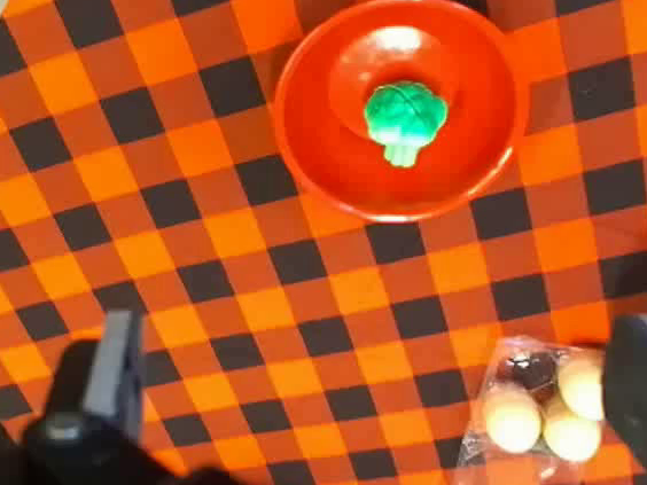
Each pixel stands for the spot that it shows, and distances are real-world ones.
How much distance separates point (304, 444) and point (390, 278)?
219 millimetres

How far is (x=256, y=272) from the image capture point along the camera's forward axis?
721 mm

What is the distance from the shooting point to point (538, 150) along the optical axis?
2.119ft

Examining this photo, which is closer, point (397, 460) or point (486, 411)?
point (486, 411)

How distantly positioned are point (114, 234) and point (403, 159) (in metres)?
0.259

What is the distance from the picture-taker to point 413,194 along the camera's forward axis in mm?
628

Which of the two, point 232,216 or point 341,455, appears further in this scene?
point 341,455

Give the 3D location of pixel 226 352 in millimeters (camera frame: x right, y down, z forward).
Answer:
(-91, 102, 774)

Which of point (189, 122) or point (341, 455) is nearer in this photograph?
point (189, 122)

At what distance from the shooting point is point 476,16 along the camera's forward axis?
0.535m

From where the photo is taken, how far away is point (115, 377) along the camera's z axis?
0.417ft

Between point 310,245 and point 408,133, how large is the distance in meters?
0.160

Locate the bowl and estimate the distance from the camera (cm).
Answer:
[482, 126], 60.0 cm

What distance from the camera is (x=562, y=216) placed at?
676mm

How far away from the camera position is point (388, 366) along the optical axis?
0.772m

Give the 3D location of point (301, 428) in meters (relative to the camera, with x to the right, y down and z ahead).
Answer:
(-0.023, 0.181, 0.821)

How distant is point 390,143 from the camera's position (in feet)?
1.940

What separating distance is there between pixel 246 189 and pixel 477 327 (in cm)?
23.3
